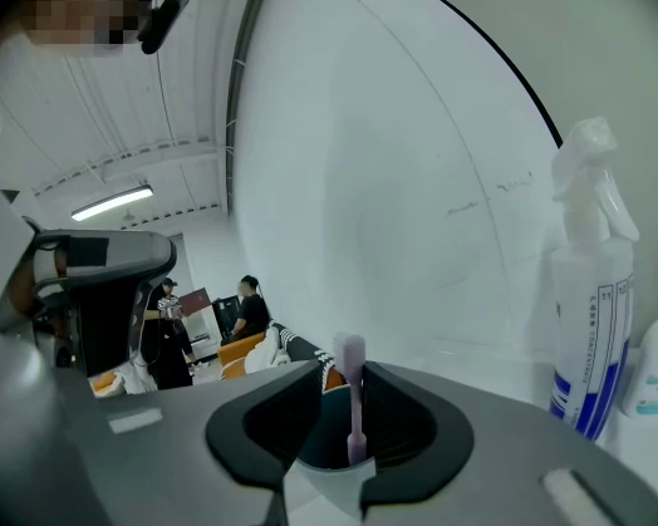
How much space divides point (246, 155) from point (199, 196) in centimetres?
260.6

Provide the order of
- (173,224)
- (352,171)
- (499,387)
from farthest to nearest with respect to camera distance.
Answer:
(173,224) → (352,171) → (499,387)

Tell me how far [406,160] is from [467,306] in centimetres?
24.7

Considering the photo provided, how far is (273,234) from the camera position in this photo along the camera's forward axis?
3.701 ft

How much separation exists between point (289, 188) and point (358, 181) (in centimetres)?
43.1

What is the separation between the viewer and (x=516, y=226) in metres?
0.158

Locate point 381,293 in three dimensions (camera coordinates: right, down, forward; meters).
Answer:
(0.113, 0.065, 0.397)

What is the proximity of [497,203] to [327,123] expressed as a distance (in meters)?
0.426

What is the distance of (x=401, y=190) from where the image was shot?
295 millimetres

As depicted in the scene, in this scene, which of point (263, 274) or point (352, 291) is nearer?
point (352, 291)

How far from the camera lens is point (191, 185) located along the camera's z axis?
2.775 m

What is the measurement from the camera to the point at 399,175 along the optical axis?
29.0 centimetres

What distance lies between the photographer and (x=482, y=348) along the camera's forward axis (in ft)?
0.693

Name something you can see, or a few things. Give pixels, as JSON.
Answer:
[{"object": "toothbrush", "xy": [354, 401]}, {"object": "dark cup", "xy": [322, 442]}]

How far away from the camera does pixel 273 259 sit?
4.232ft

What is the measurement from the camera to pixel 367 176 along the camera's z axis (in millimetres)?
355

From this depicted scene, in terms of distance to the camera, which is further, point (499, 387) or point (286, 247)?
point (286, 247)

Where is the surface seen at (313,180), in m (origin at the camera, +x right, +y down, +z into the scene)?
(-0.049, -0.247, 0.546)
